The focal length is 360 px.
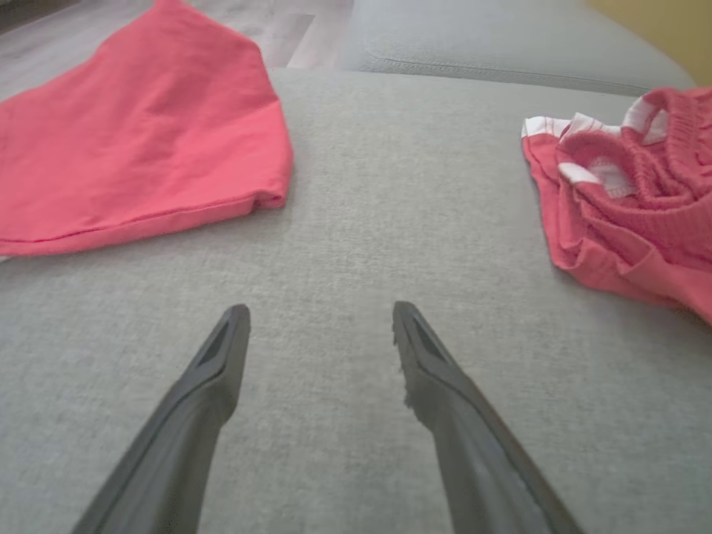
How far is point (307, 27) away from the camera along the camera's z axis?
1.884 metres

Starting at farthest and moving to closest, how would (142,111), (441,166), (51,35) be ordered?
(51,35) → (441,166) → (142,111)

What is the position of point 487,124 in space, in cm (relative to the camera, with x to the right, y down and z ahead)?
(9.9, -10.8, 28.9)

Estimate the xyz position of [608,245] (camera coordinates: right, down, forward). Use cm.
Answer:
(11.8, -1.0, 18.1)

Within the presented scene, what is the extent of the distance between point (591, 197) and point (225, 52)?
226 mm

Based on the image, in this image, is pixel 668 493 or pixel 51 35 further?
pixel 51 35

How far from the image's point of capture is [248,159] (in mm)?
202

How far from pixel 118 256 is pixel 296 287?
0.094 metres

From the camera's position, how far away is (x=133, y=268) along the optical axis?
0.554 feet

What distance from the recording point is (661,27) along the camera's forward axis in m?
0.741

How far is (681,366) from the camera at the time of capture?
0.520 feet

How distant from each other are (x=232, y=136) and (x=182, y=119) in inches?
1.28

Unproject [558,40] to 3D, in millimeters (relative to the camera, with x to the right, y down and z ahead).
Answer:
(309, -348, 589)

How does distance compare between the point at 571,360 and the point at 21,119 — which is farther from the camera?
the point at 21,119

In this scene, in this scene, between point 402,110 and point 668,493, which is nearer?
point 668,493

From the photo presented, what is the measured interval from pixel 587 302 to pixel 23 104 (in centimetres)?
34.2

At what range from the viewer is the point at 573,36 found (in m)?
0.603

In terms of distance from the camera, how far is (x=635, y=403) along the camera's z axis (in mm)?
147

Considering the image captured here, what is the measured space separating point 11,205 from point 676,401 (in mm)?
324

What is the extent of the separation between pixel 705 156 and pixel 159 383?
11.08 inches

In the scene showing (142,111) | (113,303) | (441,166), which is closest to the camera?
(113,303)

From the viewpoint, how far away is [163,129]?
0.657 ft

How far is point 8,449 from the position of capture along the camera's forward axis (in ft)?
0.384
